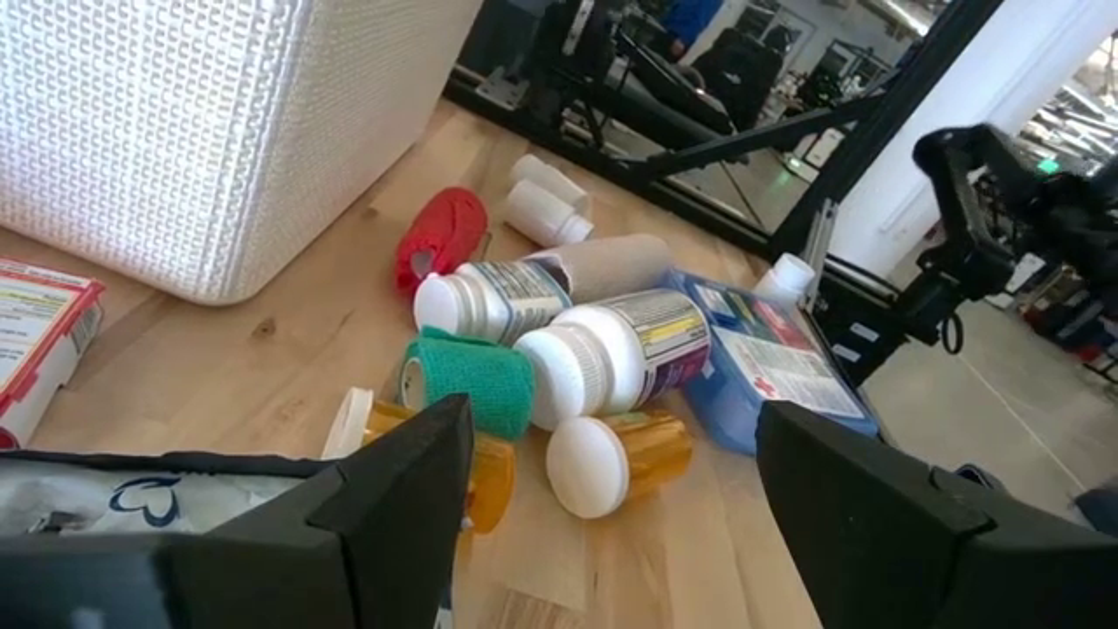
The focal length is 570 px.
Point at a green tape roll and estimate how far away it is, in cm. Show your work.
Location: (451, 364)
Edges: (406, 361), (531, 402)
Apparent size = sqrt((531 - 406)^2 + (402 - 361)^2) = 132 px
Actual size: about 5.4 cm
Depth = focal length * actual size / apparent size = 570 * 5.4 / 132 = 23.3 cm
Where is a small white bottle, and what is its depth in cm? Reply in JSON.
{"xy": [619, 350], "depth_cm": 26.5}
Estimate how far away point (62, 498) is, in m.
0.121
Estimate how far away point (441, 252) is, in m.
0.299
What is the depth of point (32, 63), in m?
0.187
